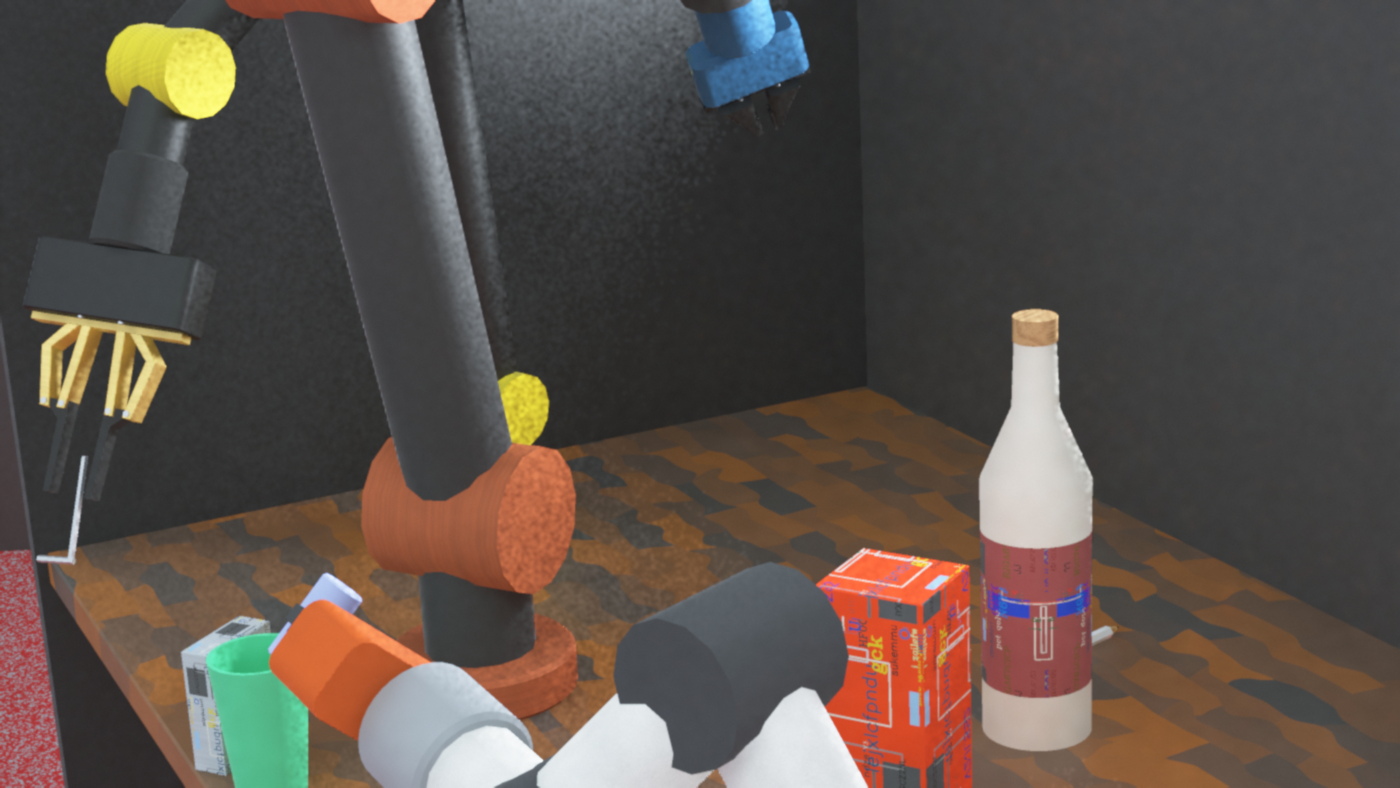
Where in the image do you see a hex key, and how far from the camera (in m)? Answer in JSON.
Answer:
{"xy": [75, 522], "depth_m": 1.722}

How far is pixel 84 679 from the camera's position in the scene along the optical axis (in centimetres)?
213.9

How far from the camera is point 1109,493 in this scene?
207.8 centimetres

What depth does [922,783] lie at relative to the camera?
143.5 centimetres

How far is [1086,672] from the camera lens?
1640 millimetres

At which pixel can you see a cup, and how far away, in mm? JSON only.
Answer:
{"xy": [258, 716], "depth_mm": 1582}

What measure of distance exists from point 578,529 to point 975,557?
352mm

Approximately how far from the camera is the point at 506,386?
2.011 meters

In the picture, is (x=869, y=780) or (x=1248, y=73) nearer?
(x=869, y=780)

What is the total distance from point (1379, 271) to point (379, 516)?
74.1 cm

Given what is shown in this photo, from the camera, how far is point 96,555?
6.835 ft

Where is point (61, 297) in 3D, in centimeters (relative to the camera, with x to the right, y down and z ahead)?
(-46.7, -7.1, 174.1)

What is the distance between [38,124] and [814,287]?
2.559ft

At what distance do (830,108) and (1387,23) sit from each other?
759 mm

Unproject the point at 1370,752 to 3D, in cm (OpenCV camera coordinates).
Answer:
(45.5, 24.3, 161.5)

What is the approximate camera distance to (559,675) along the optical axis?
1739 mm

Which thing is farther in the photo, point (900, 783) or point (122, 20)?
point (122, 20)

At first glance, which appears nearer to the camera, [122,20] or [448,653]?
[448,653]

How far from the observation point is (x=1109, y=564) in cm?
195.4
